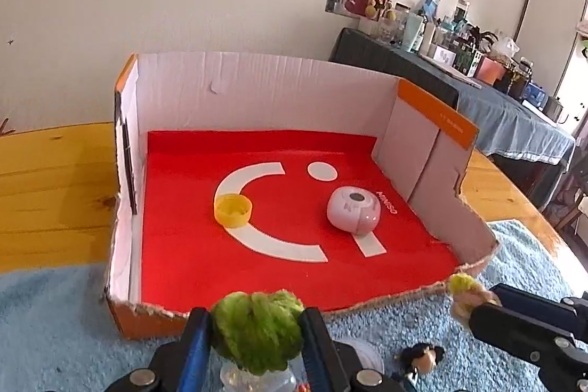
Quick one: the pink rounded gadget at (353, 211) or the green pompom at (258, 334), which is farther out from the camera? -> the pink rounded gadget
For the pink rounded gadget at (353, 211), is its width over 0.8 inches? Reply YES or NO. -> YES
